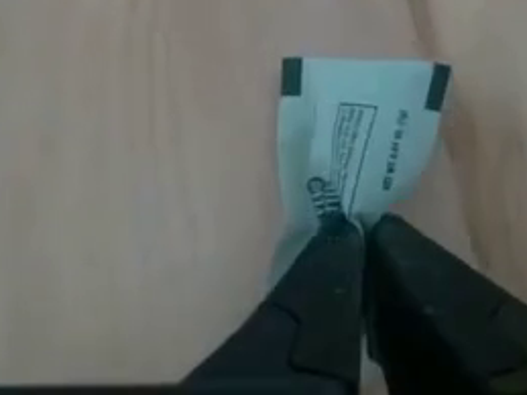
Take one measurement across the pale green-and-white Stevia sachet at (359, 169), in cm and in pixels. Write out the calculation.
Real size ≈ 2.3 cm
Edges: (280, 167), (422, 171)
Size in the image = √((422 − 280)² + (171 − 167)²) = 142 px
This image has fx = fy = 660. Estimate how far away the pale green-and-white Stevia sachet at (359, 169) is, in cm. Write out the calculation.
Distance = focal length × real size ÷ size in the image = 660 × 2.3 ÷ 142 = 10.7 cm
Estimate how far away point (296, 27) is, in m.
0.12
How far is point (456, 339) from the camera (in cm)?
6.6
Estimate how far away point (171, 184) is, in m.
0.11
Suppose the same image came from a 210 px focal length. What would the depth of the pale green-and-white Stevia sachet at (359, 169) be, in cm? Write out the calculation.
Distance = focal length × real size ÷ size in the image = 210 × 2.3 ÷ 142 = 3.4 cm
